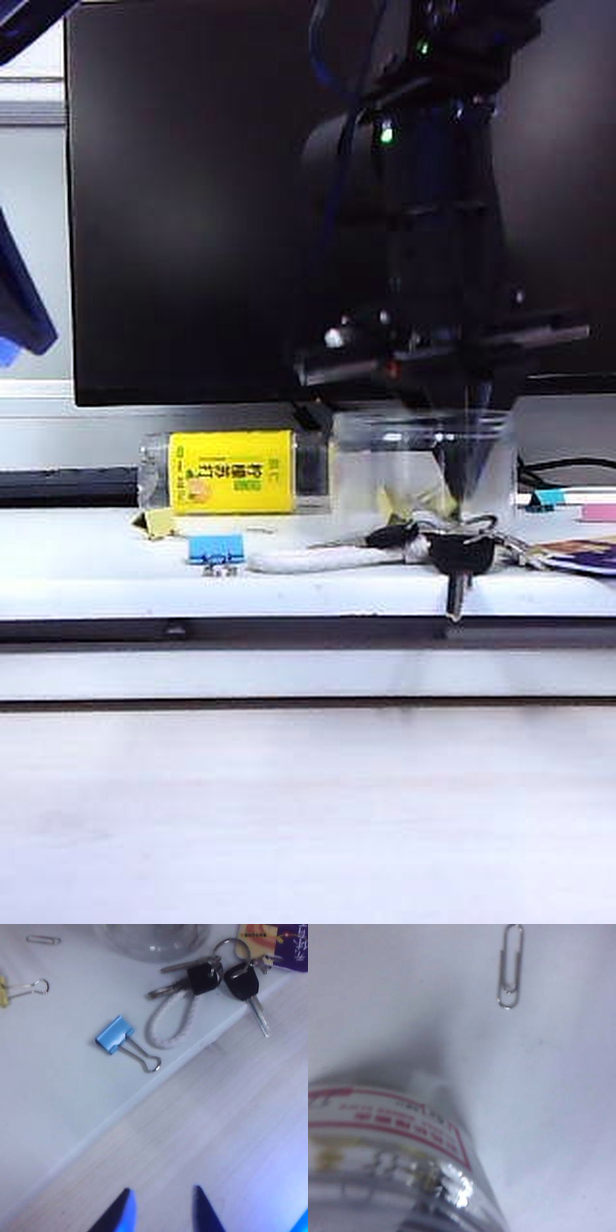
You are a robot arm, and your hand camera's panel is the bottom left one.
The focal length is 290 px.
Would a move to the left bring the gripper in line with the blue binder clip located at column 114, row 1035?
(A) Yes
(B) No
(A) Yes

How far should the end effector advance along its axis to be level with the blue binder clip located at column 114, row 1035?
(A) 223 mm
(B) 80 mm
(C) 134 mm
(C) 134 mm

